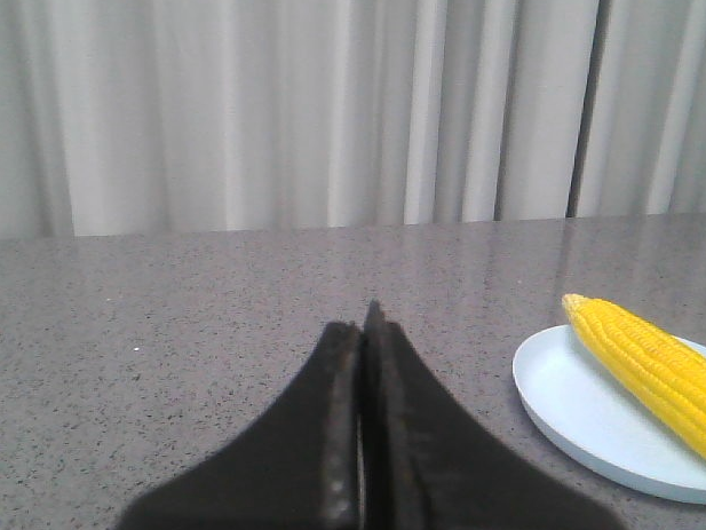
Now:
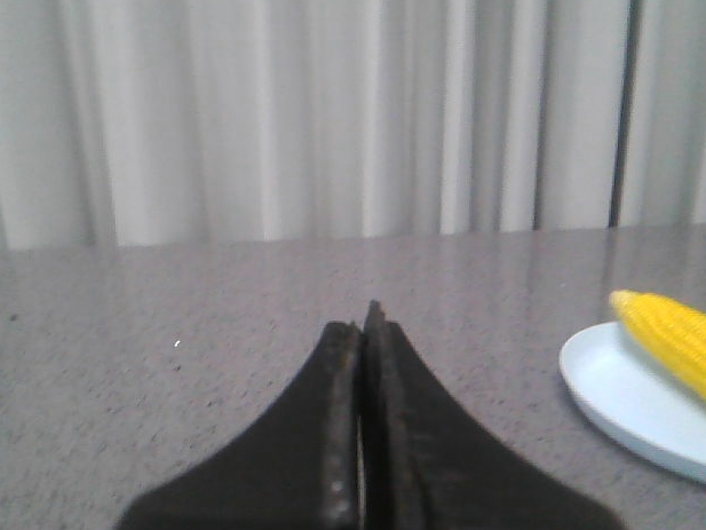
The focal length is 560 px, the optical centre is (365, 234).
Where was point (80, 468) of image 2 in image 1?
[39, 489]
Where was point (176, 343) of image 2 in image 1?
[136, 349]
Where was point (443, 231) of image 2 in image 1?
[407, 222]
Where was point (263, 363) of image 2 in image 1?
[224, 370]
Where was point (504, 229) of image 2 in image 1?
[466, 220]
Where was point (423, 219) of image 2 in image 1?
[387, 208]
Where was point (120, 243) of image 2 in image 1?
[77, 234]
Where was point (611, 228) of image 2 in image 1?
[569, 218]
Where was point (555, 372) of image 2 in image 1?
[508, 376]
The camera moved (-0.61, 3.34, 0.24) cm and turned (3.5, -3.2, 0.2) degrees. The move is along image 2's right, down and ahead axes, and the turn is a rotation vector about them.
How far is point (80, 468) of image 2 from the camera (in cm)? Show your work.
In image 1: (39, 489)
Lens distortion: small
With the camera's turn undone = (39, 489) rotated by (-3.5, 3.2, -0.2) degrees = (72, 524)
Parallax in y = 524 - 468 = 56 px
Pixels from centre = 524 - 234 = 290 px
Depth = (focal length * move down - pixels from centre * move ahead) / parallax = (560 * 3.34 - 290 * 0.24) / 56 = (1870.4 - 69.6) / 56 = 1800.8 / 56 = 32.2 cm
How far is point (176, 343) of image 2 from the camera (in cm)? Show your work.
In image 1: (136, 349)
Lens distortion: small
With the camera's turn undone = (136, 349) rotated by (-3.5, 3.2, -0.2) degrees = (169, 383)
Parallax in y = 383 - 343 = 40 px
Pixels from centre = 383 - 234 = 149 px
Depth = (focal length * move down - pixels from centre * move ahead) / parallax = (560 * 3.34 - 149 * 0.24) / 40 = (1870.4 - 35.76) / 40 = 1834.64 / 40 = 45.9 cm
